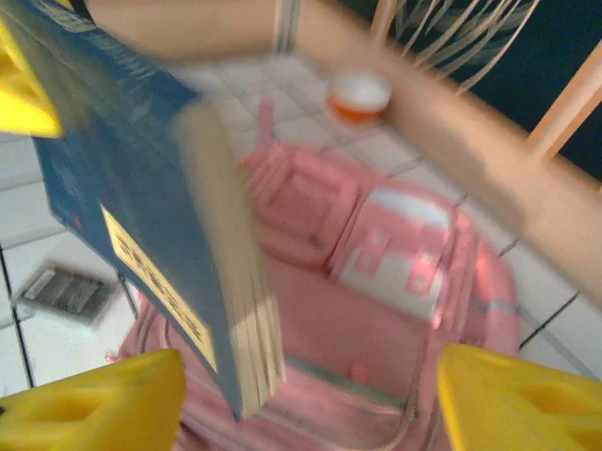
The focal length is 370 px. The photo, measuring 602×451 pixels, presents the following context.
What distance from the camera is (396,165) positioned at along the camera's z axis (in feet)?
2.043

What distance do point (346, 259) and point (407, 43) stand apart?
435mm

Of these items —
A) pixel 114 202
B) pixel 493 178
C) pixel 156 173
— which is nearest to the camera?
pixel 156 173

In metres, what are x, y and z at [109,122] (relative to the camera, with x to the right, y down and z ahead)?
(-0.056, -0.031, 0.108)

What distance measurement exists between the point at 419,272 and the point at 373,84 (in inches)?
16.81

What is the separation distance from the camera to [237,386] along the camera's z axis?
5.08 inches

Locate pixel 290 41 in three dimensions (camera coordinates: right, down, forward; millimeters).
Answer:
(-25, -445, 876)

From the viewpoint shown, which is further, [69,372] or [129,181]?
[69,372]

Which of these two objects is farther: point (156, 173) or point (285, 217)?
point (285, 217)

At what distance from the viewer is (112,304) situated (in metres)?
0.388

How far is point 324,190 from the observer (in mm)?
468

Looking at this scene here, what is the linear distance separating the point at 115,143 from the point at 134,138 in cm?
1.8

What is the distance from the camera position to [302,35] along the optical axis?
2.744 ft

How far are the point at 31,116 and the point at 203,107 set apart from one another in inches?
5.03

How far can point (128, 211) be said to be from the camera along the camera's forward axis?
0.135 metres

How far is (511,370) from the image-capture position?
7.3cm

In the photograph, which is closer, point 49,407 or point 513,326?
point 49,407

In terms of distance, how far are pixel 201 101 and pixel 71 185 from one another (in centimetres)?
14.9

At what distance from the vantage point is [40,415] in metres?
0.065

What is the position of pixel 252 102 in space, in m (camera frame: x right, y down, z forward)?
(-0.088, -0.231, 0.677)

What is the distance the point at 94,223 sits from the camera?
0.191m

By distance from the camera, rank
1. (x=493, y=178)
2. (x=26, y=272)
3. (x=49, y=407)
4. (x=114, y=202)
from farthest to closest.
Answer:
(x=493, y=178) > (x=26, y=272) > (x=114, y=202) > (x=49, y=407)

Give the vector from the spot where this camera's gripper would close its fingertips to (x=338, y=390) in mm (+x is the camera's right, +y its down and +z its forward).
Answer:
(27, 92, 197)

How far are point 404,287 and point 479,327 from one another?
93 mm

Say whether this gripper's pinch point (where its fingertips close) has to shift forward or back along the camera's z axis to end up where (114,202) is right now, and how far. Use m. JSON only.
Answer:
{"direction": "forward", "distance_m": 0.051}

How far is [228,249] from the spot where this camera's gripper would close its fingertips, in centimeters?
3.6

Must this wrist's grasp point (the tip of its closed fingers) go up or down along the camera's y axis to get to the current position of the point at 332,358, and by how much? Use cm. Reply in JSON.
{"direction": "down", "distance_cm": 7.8}
